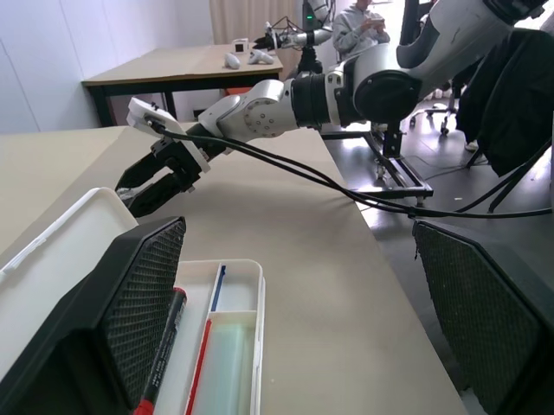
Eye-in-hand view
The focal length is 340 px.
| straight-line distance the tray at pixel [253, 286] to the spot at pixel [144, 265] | 223 millimetres. |
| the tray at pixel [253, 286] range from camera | 289 millimetres. |
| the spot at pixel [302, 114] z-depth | 391 millimetres. |
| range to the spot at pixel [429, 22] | 316 millimetres. |
